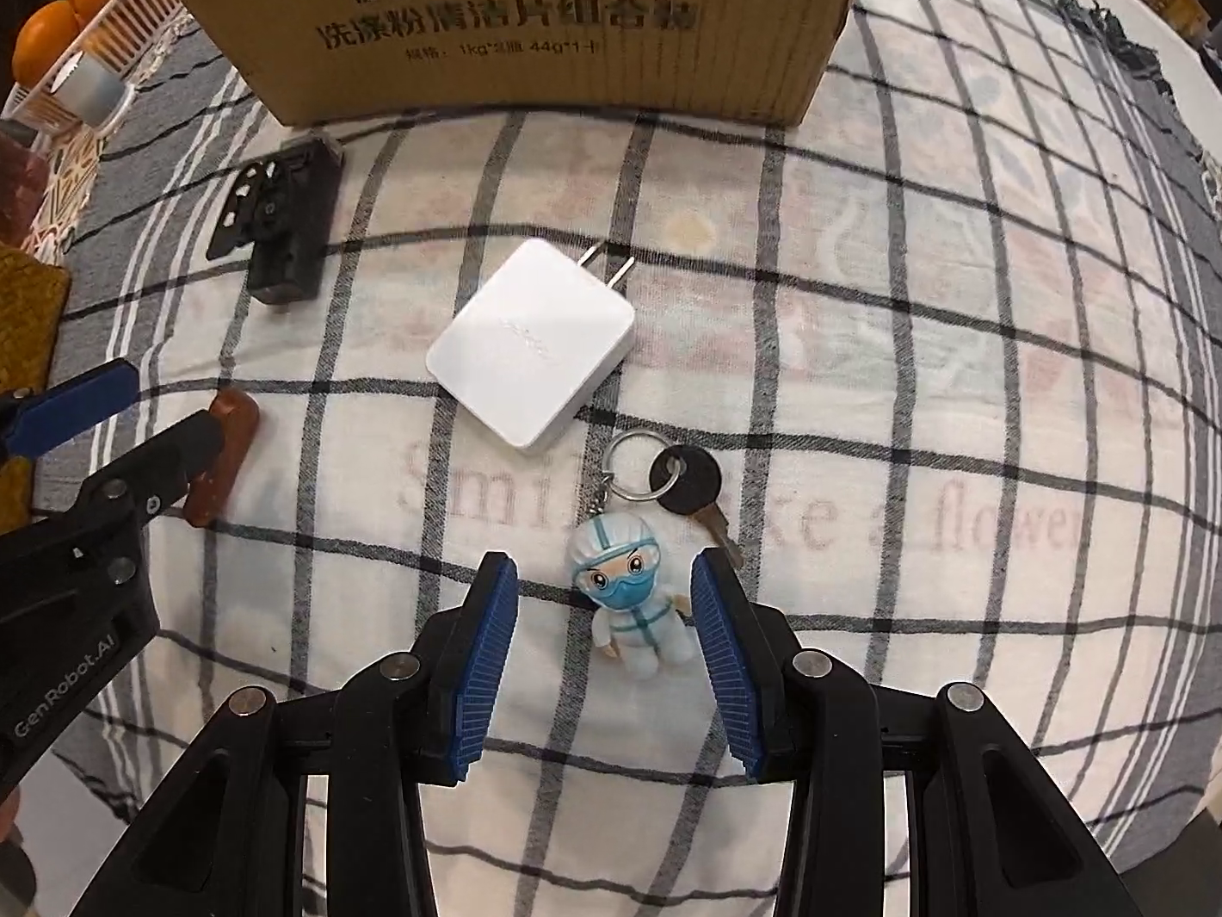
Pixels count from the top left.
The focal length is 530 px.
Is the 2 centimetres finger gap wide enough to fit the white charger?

No.

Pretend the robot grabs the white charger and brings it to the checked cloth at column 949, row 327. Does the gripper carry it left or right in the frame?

Right.

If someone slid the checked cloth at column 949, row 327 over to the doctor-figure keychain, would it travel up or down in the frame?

Down.

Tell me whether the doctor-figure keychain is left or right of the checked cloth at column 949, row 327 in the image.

Left.

